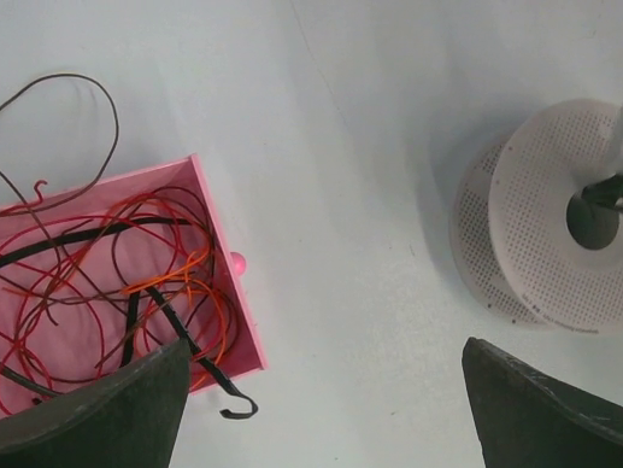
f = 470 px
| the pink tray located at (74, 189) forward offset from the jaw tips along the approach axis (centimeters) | 15.1 |
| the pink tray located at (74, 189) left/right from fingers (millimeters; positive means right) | -156 |
